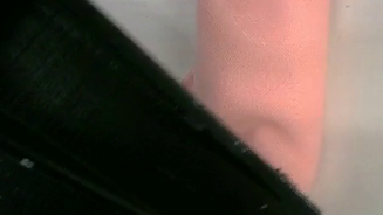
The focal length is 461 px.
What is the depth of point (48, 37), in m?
0.063
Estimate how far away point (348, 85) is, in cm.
14.2
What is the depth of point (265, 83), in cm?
12.6
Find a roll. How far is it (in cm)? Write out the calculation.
Location: (263, 34)
Edges: (198, 34), (327, 42)
Size in pixels = sqrt((327 - 198)**2 + (42 - 34)**2) = 129 px
True size ~ 3.8 cm
Depth = focal length * true size / size in pixels = 461 * 3.8 / 129 = 13.6 cm
